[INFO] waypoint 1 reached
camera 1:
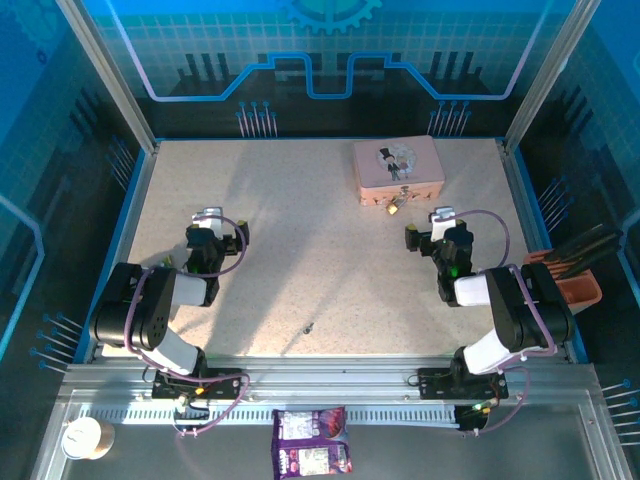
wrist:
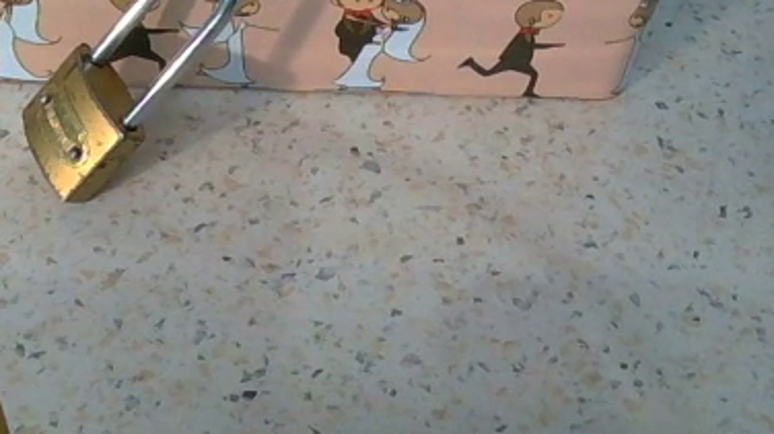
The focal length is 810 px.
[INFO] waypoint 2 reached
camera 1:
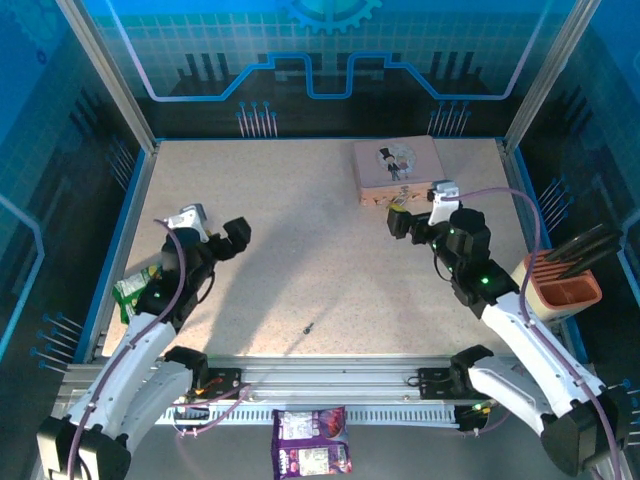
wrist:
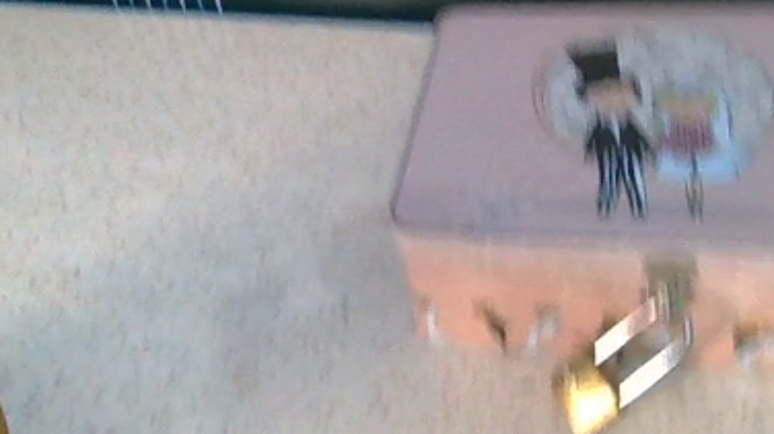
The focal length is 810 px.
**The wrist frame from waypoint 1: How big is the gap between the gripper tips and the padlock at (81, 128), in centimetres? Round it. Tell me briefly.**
The gap from the gripper tips to the padlock at (81, 128) is around 13 centimetres.

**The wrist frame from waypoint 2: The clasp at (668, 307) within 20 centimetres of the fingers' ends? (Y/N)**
N.

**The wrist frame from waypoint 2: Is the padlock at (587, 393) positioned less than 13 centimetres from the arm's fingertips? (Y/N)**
N.

